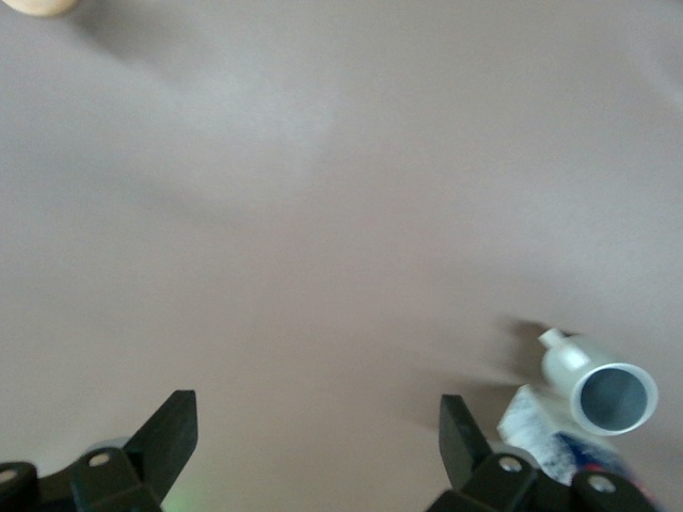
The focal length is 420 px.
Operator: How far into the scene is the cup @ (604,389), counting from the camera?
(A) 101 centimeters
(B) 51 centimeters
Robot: (B) 51 centimeters
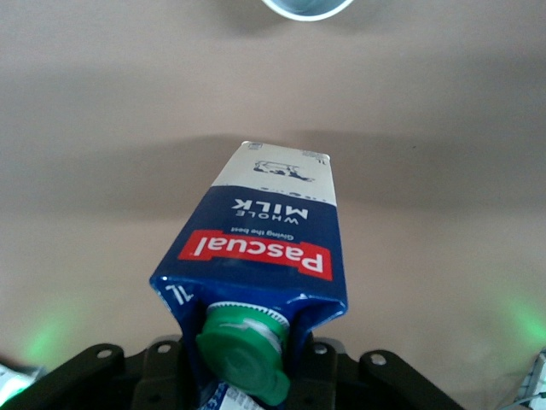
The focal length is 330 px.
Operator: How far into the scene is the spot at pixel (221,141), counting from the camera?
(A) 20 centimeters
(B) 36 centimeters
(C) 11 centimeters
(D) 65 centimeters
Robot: (B) 36 centimeters
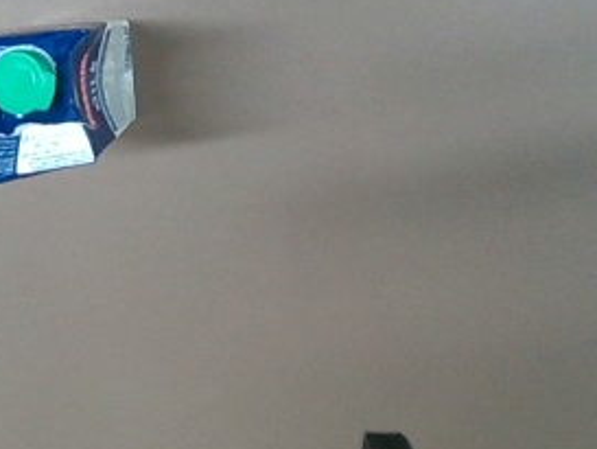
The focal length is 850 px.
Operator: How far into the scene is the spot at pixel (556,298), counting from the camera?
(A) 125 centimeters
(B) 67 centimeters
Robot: (B) 67 centimeters
